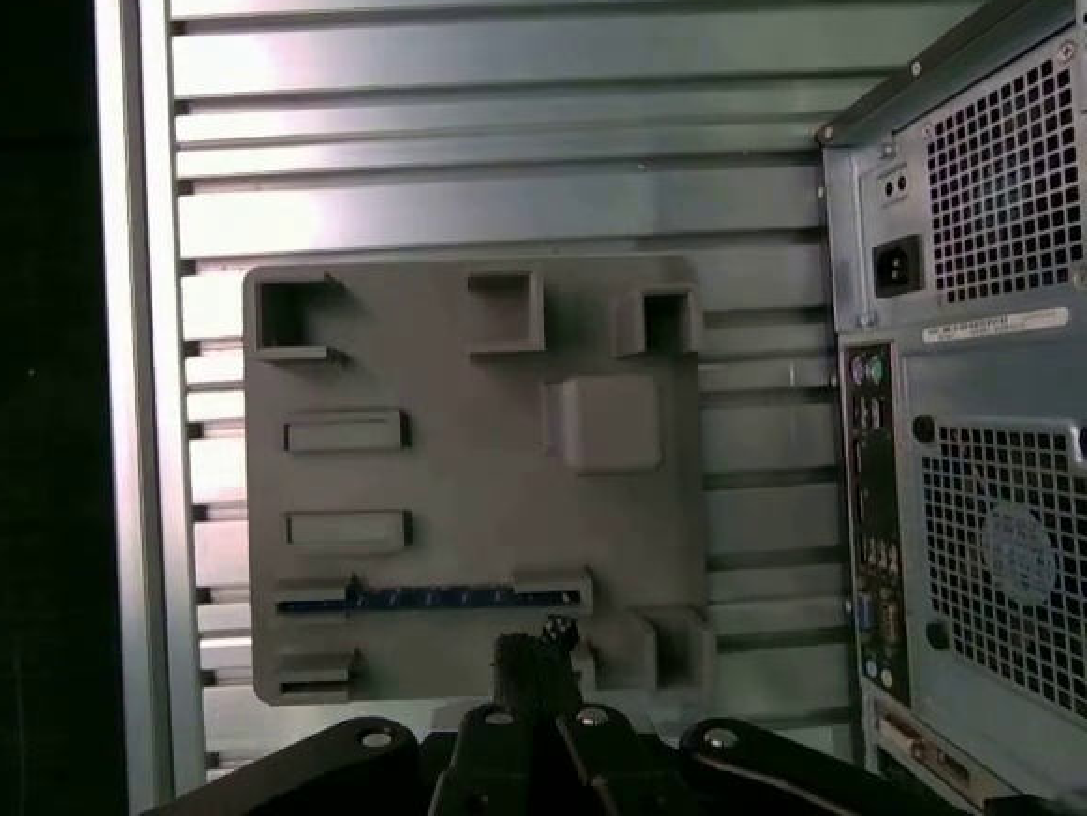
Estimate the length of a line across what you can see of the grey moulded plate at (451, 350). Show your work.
True size ≈ 21.7 cm
Opposite edges: (245, 488), (701, 477)
Apparent size = sqrt((701 - 245)^2 + (488 - 477)^2) = 456 px
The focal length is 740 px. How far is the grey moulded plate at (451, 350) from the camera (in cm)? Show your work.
Distance = focal length * true size / apparent size = 740 * 21.7 / 456 = 35.2 cm
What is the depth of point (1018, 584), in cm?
24.5
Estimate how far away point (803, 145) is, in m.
0.366
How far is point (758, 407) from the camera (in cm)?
36.4
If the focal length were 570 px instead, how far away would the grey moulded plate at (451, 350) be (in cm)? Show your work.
Distance = focal length * true size / apparent size = 570 * 21.7 / 456 = 27.1 cm
